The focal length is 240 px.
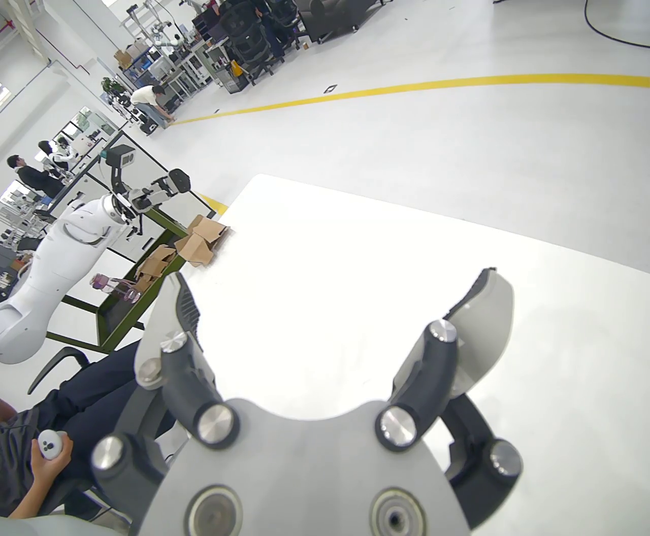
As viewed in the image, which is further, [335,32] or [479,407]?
[335,32]

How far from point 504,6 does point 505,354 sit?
3.072 metres

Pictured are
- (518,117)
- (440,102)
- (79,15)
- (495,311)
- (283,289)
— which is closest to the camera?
(495,311)

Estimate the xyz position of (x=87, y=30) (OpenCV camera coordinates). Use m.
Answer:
(-3.791, -3.627, 3.436)

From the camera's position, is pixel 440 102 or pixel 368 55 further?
pixel 368 55

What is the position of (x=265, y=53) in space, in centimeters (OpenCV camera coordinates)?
(-64.9, -246.2, 287.6)

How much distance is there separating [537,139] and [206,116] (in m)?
3.834

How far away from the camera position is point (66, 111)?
4034 millimetres

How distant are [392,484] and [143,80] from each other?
5.487m

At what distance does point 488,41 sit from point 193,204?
249.5 cm

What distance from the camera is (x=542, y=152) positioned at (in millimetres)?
1039

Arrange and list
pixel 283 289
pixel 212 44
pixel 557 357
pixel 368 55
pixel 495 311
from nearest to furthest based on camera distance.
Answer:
1. pixel 495 311
2. pixel 557 357
3. pixel 283 289
4. pixel 368 55
5. pixel 212 44

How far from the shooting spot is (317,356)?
15.74 inches

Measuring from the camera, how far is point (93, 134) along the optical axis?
4.105m

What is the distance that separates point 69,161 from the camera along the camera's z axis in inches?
125.09

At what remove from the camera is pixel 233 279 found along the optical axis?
1.953 ft

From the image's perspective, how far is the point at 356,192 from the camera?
4.754ft

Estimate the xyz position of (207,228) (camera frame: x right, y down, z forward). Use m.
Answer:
(-0.323, -0.072, 0.699)

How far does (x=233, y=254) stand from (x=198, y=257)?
0.104 metres

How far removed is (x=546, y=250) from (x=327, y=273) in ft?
1.123

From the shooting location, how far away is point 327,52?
9.312ft

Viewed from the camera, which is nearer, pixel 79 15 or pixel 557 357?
pixel 557 357

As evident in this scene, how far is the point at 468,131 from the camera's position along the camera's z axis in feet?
4.280
